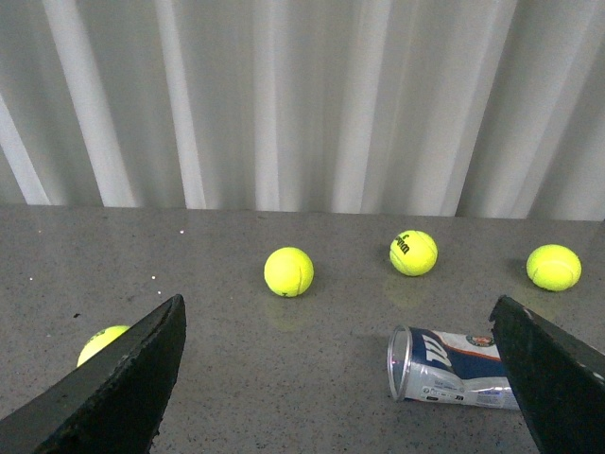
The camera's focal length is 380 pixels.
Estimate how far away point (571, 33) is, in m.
0.564
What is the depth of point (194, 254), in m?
0.596
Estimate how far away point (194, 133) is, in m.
0.637
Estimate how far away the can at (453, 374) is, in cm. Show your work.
Physical span ≈ 6.9 cm
Endpoints: (451, 403), (457, 334)
Apparent span = √((457 - 451)² + (403 - 334)²) = 69 px
Depth = focal length × physical span / apparent span = 380 × 6.9 / 69 = 38.0 cm
